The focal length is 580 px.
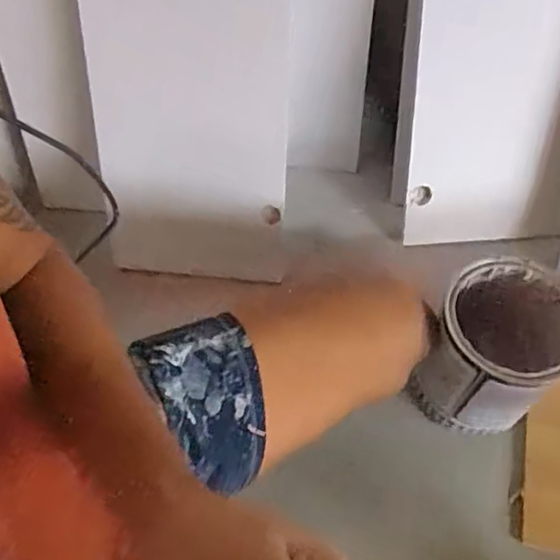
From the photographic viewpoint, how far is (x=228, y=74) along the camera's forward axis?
3.361 feet

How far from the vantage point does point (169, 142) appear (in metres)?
1.134

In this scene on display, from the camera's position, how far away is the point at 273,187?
1.075 metres

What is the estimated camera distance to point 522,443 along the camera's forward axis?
78.3cm

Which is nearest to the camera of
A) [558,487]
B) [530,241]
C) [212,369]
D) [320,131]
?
[212,369]

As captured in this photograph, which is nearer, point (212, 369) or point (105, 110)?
point (212, 369)

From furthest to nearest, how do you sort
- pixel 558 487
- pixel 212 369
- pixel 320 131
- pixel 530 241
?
1. pixel 320 131
2. pixel 530 241
3. pixel 558 487
4. pixel 212 369

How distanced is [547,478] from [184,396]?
51.9 centimetres

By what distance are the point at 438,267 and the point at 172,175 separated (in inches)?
21.52

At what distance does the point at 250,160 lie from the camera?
1.083 m

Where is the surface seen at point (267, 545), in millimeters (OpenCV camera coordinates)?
(-6, 114, 252)

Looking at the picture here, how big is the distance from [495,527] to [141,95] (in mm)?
932

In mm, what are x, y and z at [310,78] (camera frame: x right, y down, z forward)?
(52, -345, 992)

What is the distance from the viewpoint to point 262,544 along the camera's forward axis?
25.3 cm

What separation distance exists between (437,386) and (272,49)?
61.5cm

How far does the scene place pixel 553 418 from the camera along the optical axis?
79.4 centimetres

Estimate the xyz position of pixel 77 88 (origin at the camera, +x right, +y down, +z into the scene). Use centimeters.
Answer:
(-29.9, -28.4, 86.1)

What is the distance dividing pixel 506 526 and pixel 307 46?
2.534ft

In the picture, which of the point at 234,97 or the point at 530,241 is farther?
the point at 234,97

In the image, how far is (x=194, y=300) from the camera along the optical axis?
93.9cm

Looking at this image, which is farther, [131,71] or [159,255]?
[131,71]

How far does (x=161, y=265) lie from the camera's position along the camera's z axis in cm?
94.8

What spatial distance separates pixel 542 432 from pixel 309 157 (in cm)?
59.0
